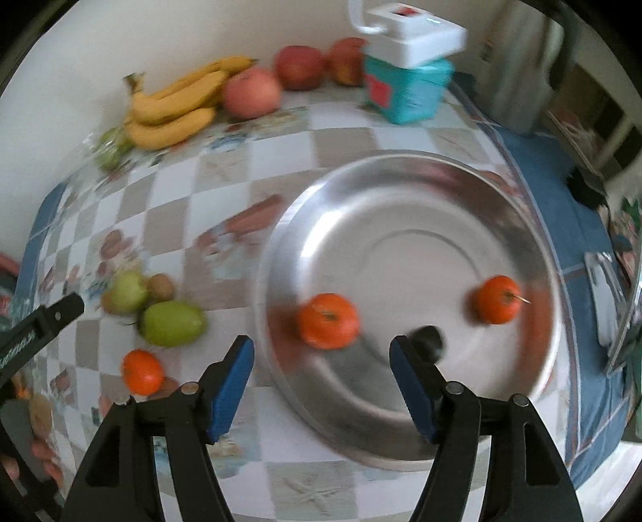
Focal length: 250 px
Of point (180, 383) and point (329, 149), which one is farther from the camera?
Point (329, 149).

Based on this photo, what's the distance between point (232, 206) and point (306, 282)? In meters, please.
Approximately 0.105 m.

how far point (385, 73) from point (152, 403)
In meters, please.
Approximately 0.304 m.

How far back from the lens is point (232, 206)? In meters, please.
Approximately 0.213 m.

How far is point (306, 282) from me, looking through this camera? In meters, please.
Approximately 0.181 m.

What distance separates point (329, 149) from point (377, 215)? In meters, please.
Approximately 0.091 m.

